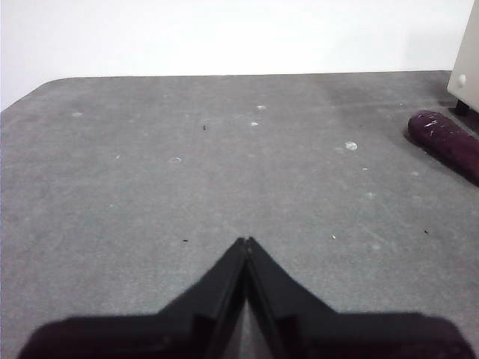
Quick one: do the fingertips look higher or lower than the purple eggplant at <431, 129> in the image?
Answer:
lower
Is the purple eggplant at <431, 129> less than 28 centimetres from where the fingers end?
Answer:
no
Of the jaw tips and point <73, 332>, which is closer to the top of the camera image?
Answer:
the jaw tips
